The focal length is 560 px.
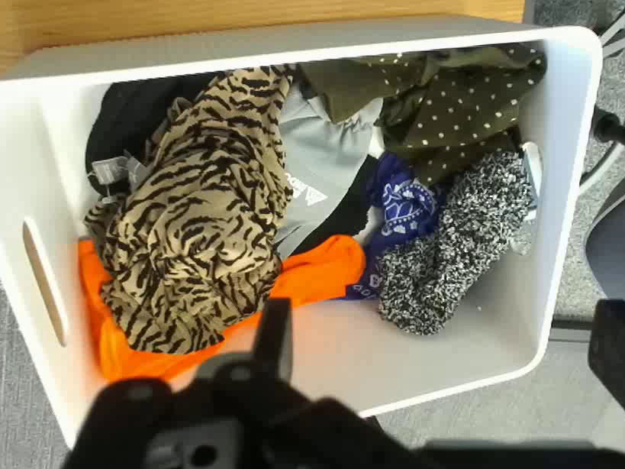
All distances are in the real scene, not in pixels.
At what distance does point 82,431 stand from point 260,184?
324 millimetres

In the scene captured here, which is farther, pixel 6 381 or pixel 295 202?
pixel 6 381

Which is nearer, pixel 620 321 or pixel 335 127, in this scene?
pixel 620 321

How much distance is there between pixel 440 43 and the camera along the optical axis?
0.335 meters

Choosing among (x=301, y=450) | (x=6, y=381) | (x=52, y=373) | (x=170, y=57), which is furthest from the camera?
(x=6, y=381)

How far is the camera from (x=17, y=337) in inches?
47.37

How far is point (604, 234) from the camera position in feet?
1.942

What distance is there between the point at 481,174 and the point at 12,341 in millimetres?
1116

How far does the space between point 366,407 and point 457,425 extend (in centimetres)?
152.8

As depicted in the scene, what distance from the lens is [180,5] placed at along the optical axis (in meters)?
0.425

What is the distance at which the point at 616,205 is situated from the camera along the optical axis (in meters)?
0.576

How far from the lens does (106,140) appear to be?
0.402 m

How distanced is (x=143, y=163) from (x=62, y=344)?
140 millimetres

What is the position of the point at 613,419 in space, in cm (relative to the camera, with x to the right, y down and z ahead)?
(114.0, 70.1, 206.2)

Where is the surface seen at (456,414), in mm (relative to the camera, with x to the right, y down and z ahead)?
(472, 588, 1806)

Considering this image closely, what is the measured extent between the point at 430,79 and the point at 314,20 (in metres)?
0.104

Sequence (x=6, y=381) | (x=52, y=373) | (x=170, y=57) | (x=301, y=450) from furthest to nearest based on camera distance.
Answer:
(x=6, y=381) > (x=52, y=373) > (x=170, y=57) > (x=301, y=450)

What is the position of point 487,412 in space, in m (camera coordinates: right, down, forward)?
(0.584, 0.593, 1.840)

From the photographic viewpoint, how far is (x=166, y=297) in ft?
1.441

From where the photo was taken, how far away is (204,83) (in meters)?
0.411

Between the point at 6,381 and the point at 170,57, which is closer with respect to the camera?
the point at 170,57

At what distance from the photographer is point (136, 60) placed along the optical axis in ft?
1.038

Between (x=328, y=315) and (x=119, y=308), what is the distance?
0.202 metres
